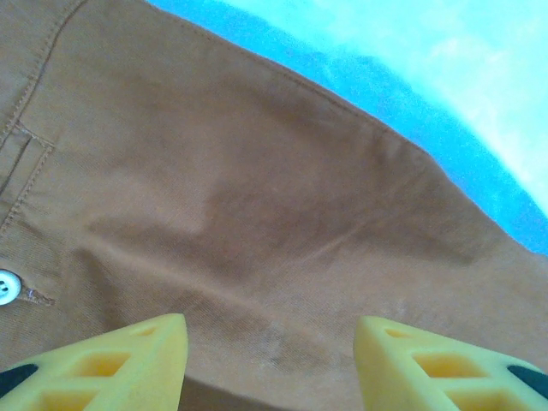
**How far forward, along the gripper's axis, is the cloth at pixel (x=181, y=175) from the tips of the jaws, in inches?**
3.4 inches.

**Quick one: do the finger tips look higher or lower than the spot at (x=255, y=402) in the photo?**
Higher.

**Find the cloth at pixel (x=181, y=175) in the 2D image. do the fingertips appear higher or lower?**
Lower.

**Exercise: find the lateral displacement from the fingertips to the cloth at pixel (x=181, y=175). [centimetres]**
4.4 centimetres left.

